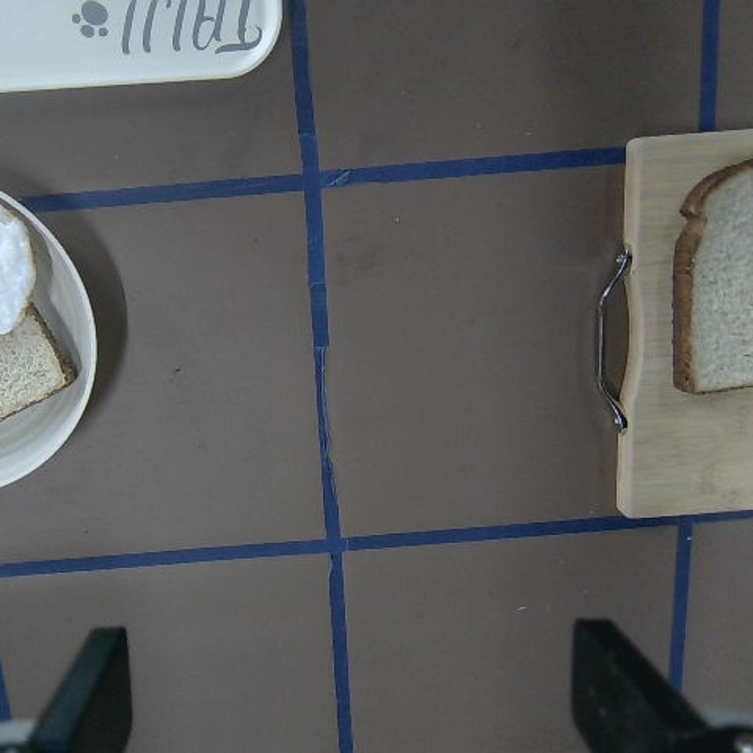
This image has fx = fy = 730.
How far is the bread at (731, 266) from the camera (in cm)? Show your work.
Physical size ~ 13.0 cm
Endpoints: (731, 165), (731, 388)
Apparent size = 388 - 165 = 223 px
Distance = focal length * physical size / apparent size = 730 * 13.0 / 223 = 42.6 cm
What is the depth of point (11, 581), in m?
0.498
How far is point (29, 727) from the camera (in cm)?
52.4
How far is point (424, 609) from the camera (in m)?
0.504
